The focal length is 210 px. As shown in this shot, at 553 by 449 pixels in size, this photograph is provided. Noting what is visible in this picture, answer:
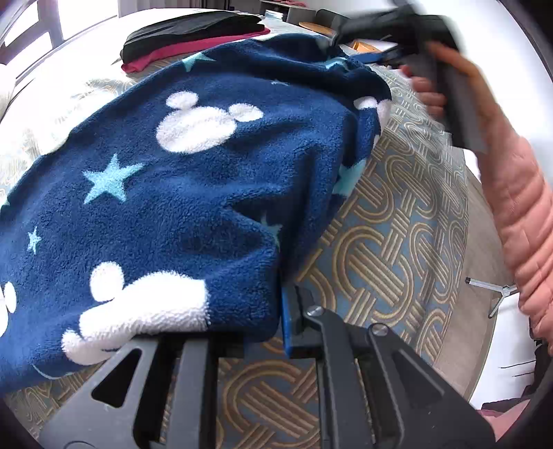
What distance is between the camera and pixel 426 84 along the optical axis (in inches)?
5.64

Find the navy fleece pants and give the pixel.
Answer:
(194, 193)

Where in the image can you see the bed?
(390, 241)

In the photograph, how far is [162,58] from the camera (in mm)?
282

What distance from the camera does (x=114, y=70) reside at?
0.277 meters

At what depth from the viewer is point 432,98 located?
0.145 metres
